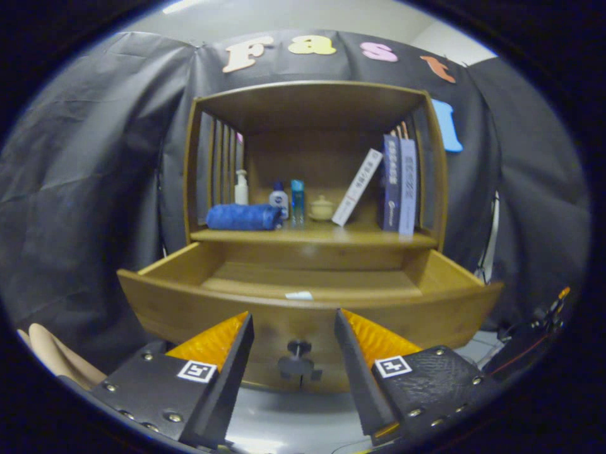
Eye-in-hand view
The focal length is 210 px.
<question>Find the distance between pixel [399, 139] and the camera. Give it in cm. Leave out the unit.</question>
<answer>41.9</answer>
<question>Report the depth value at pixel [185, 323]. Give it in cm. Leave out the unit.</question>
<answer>17.0</answer>
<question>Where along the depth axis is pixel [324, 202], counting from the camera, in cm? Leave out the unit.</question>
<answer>61.1</answer>
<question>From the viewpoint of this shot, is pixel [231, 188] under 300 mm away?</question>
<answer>no</answer>
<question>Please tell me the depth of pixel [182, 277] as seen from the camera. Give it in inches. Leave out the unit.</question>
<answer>13.0</answer>
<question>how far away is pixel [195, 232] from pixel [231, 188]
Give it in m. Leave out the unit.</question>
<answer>0.252</answer>
